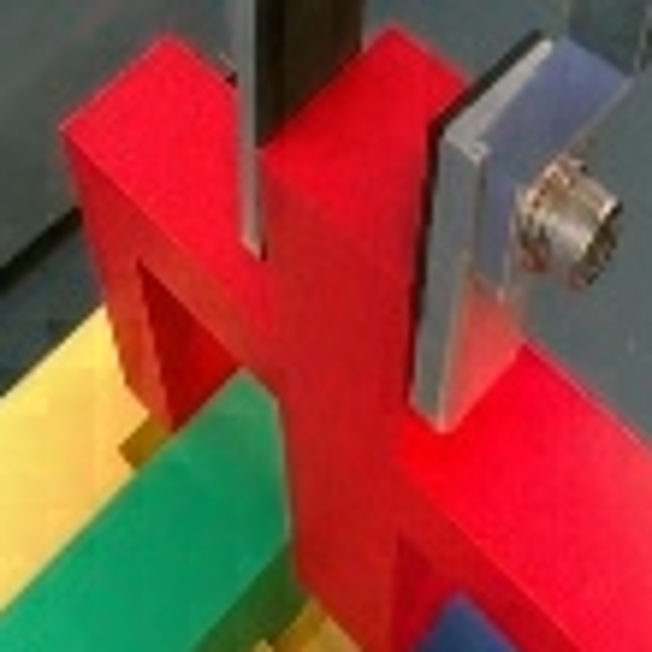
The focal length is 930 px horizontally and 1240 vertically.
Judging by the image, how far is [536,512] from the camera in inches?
6.09

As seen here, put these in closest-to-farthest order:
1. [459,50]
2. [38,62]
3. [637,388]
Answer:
[637,388], [38,62], [459,50]

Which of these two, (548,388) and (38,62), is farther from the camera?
(38,62)

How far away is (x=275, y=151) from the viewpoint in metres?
0.149

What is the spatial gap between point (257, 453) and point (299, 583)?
3.0 centimetres

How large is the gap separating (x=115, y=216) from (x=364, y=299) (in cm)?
8.1

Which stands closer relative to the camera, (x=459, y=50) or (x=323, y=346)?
(x=323, y=346)

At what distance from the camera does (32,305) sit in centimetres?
36.5

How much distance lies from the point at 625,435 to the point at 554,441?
13 millimetres

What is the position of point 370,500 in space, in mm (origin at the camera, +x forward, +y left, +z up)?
(174, -8, -25)

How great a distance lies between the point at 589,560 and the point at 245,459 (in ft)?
0.343

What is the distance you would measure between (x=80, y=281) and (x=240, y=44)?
24.4 centimetres

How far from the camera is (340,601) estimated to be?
8.21 inches

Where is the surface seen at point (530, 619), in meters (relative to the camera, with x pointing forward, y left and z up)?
(0.150, -0.034, -0.036)

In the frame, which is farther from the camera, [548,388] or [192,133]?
[192,133]

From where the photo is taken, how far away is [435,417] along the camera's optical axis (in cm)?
14.0

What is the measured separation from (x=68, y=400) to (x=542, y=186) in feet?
0.640

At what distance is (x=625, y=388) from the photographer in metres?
0.340

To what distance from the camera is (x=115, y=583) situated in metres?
0.217

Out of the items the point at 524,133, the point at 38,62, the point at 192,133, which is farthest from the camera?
the point at 38,62

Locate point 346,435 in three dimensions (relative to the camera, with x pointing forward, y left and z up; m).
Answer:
(0.170, -0.004, -0.015)

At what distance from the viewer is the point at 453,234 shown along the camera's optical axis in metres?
0.121

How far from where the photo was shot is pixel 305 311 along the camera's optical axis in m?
0.160
